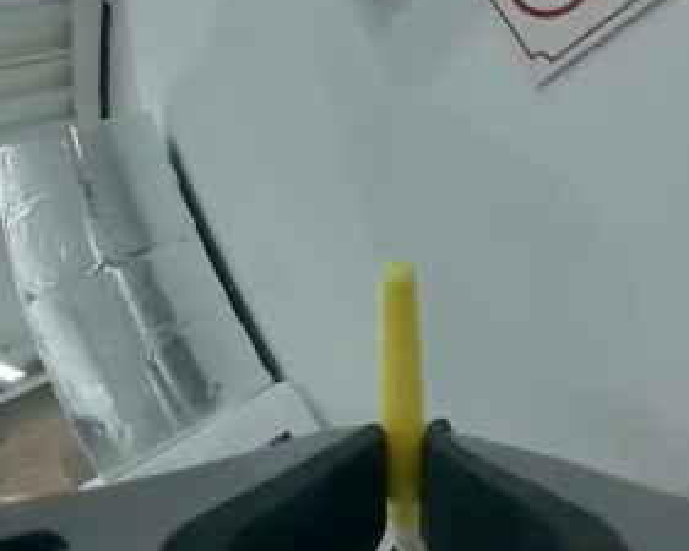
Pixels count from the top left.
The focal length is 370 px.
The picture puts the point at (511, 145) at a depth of 9.6 inches.
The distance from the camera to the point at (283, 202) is 20.5 inches.
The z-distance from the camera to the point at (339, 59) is 13.8 inches.
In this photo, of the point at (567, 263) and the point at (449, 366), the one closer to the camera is the point at (567, 263).
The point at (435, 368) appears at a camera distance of 15.3 inches.
